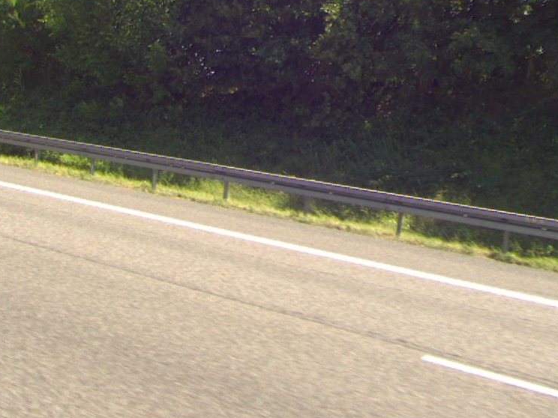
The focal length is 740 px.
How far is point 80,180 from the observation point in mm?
17145

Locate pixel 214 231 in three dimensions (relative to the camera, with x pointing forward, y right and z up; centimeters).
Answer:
(1181, -102, -33)

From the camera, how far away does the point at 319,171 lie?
1916 cm

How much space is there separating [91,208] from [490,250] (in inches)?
278

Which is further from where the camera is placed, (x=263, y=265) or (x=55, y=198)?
(x=55, y=198)

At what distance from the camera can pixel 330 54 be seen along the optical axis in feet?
63.0

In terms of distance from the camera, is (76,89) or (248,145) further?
(76,89)

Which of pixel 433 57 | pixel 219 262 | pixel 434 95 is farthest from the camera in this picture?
pixel 434 95

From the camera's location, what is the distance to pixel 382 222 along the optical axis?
16277 mm

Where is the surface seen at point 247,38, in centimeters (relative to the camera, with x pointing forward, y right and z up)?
(2121, -93, 477)

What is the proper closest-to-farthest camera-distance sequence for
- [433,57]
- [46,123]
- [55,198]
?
[55,198]
[433,57]
[46,123]

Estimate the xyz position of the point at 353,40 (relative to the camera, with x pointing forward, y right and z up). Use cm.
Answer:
(1963, 202, 437)

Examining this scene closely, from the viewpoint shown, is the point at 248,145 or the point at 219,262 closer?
the point at 219,262

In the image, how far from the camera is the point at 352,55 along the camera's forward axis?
63.8ft

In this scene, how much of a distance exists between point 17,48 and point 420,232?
1759cm

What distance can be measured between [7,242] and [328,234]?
19.8 ft

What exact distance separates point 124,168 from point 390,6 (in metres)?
8.34

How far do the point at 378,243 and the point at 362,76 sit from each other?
9289mm

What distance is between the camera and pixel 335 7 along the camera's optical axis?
19865 mm

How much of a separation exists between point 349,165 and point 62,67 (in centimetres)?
1265

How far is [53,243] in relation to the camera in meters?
8.61

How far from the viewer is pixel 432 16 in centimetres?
1918

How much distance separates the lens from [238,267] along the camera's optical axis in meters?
8.61
